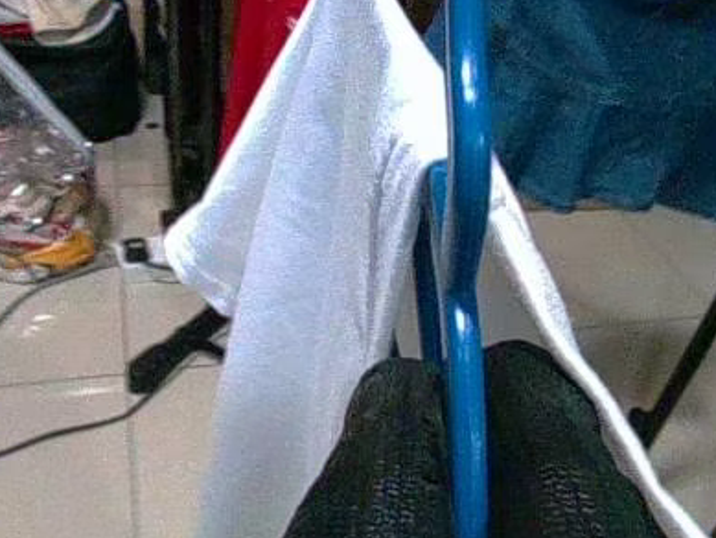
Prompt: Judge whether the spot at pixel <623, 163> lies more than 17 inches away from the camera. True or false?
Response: True

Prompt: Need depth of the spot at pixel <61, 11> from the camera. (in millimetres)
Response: Estimated at 1391 millimetres.

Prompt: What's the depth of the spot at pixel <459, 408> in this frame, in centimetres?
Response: Approximately 7.7 centimetres.

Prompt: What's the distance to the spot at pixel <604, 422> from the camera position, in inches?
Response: I'd say 3.4 inches.

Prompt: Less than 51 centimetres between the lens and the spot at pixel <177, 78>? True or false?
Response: False

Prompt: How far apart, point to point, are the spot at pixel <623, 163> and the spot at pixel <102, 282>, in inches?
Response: Estimated: 31.1 inches.

